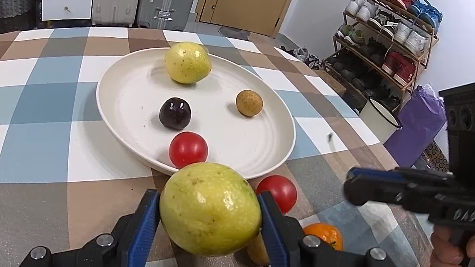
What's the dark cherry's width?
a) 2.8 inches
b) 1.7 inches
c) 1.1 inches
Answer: c
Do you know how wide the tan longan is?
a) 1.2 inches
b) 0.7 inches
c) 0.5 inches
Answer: a
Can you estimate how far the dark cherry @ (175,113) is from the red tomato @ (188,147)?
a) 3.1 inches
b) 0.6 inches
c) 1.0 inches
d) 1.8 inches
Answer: d
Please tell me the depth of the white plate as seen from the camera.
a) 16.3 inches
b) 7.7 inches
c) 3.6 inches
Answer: b
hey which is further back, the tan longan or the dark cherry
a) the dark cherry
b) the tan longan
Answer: b
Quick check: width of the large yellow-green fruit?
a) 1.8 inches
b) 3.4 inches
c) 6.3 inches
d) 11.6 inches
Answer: a
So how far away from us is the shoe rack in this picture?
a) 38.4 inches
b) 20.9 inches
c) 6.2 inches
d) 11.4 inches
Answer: a
